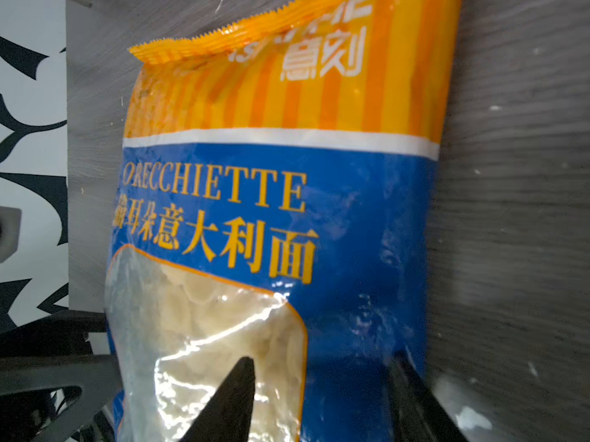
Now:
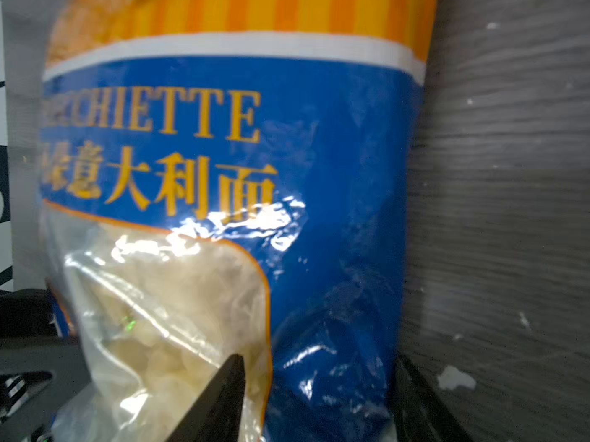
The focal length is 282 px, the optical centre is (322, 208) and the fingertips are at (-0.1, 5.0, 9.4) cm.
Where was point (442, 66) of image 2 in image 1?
[452, 139]
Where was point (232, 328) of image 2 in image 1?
[269, 362]
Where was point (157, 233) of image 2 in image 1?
[218, 280]
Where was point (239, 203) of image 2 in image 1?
[286, 259]
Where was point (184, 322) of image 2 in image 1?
[229, 354]
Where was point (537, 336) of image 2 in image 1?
[546, 386]
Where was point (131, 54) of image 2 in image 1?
[206, 140]
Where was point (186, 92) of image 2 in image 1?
[249, 171]
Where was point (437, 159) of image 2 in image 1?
[450, 220]
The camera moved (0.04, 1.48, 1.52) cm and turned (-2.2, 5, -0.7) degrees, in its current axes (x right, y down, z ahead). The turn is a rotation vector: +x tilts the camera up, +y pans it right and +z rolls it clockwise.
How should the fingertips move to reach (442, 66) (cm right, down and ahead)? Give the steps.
In image 1: (452, 139)
Lens distortion: small
Corrected for the turn = (452, 139) rotated by (2.2, -5, 0.7) degrees = (425, 131)
Disparity in y = 131 - 66 = 65 px
Pixels from centre = 131 - 208 = -77 px
Depth = (focal length * move down - pixels from centre * move ahead) / disparity = (282 * 1.48 - (-77) * 1.52) / 65 = (417.36 - (-117.04)) / 65 = 534.4 / 65 = 8.2 cm
Right of the camera: about 3.5 cm
Down from the camera: about -3.9 cm
Offset = (right, down, depth) - fingertips = (3.5, -3.9, 8.2) - (-0.1, 5.0, 9.4) = (3.6, -8.9, -1.2) cm
Would closing now pinch that exact spot? no
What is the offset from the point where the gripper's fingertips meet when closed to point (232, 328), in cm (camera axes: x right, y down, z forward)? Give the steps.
In image 1: (269, 362)
Lens distortion: small, but non-square pixels can throw off triangulation
Estimated depth: about 8.9 cm
Right of the camera: about -2.8 cm
Down from the camera: about 3.6 cm
Offset = (right, down, depth) - fingertips = (-2.8, 3.6, 8.9) - (-0.1, 5.0, 9.4) = (-2.7, -1.4, -0.5) cm
Would closing now pinch that exact spot? maybe
